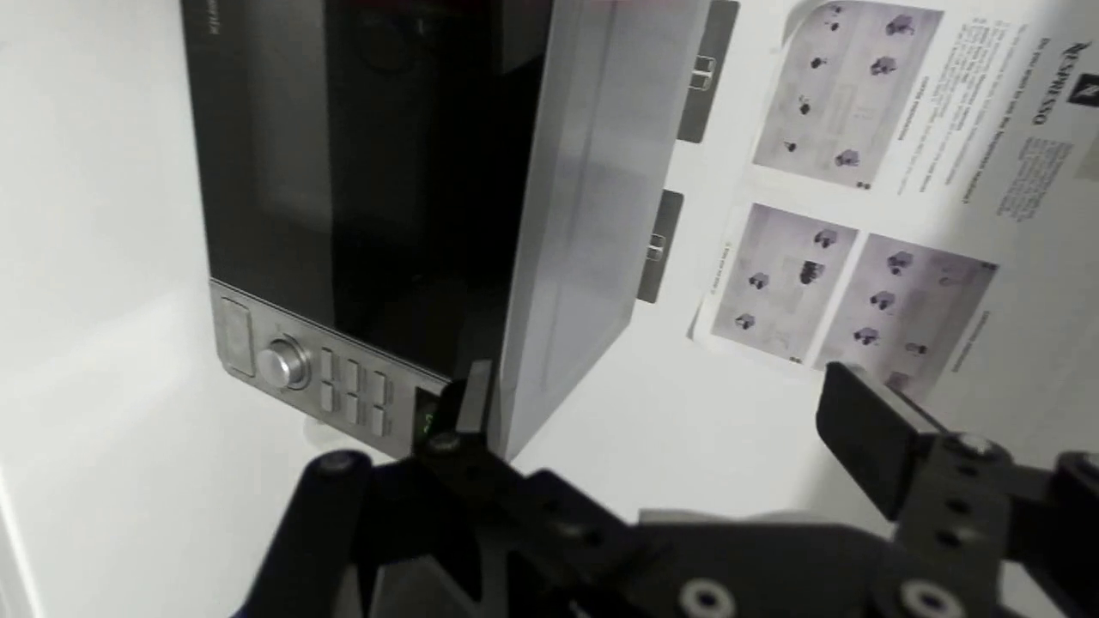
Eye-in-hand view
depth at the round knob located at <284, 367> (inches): 16.4
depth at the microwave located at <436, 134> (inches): 12.4
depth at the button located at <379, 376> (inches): 15.4
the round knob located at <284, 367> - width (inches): 1.3
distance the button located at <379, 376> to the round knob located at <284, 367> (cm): 7.4
